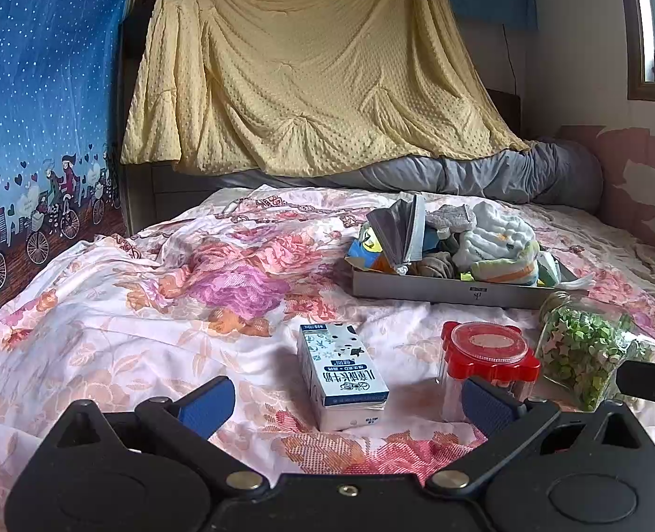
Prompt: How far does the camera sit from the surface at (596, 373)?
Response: It's 25 centimeters away.

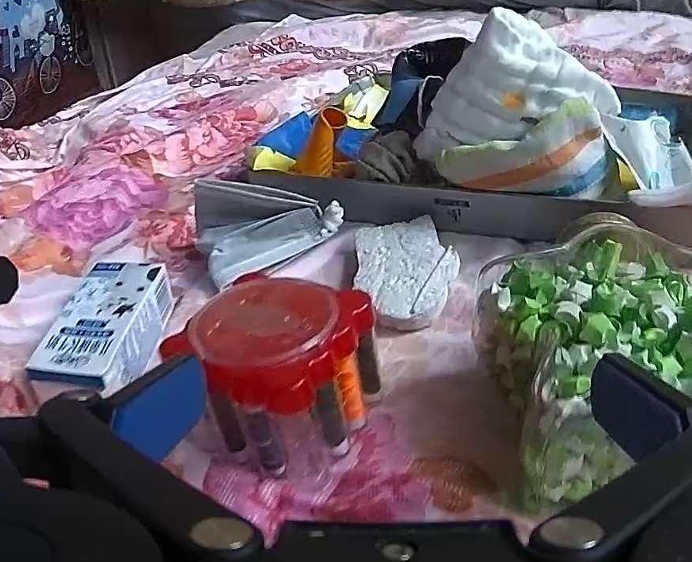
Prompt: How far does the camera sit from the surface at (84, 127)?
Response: It's 70 centimeters away.

